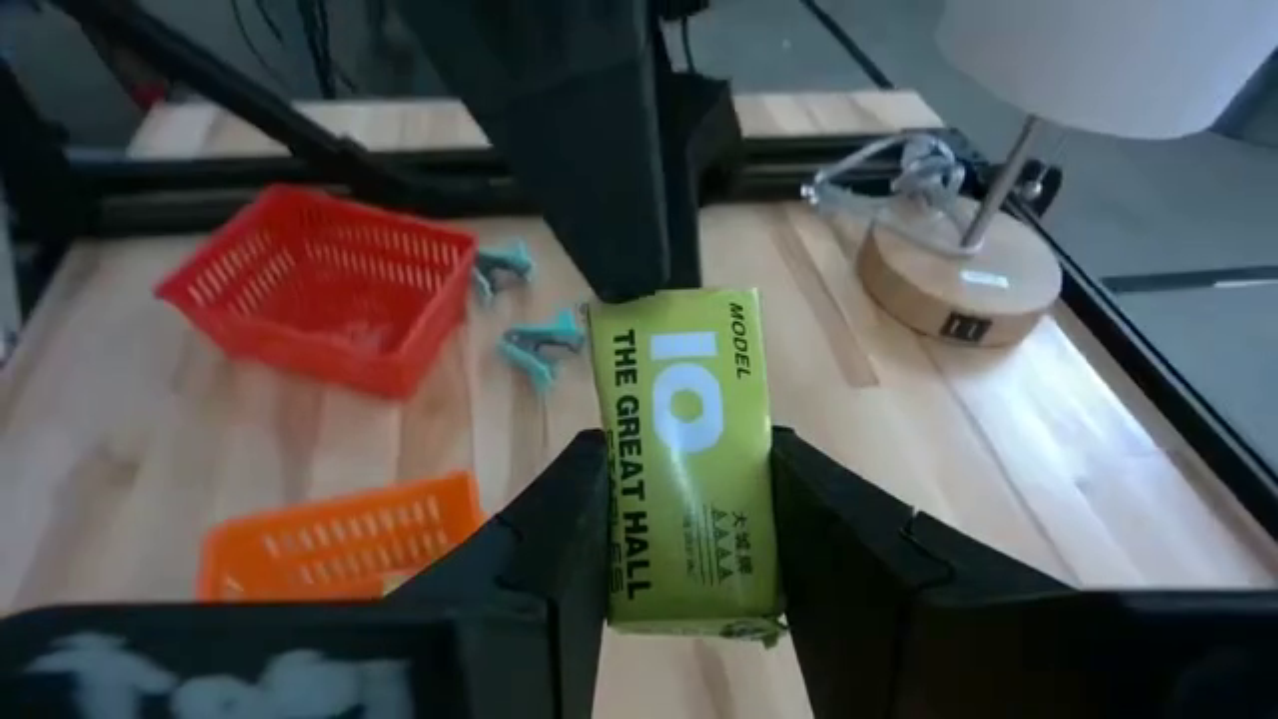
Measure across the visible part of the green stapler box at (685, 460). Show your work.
Actual size ≈ 5.3 cm
Edge pixels: (673, 290), (698, 634)
Size in pixels = √((698 − 673)² + (634 − 290)²) = 345 px
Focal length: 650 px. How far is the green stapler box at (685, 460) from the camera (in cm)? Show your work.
Depth = focal length × actual size ÷ size in pixels = 650 × 5.3 ÷ 345 = 10.0 cm
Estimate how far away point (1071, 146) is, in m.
2.478
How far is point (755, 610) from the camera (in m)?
0.094
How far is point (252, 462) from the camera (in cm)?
35.8
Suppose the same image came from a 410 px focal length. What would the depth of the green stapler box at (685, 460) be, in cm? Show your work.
Depth = focal length × actual size ÷ size in pixels = 410 × 5.3 ÷ 345 = 6.3 cm
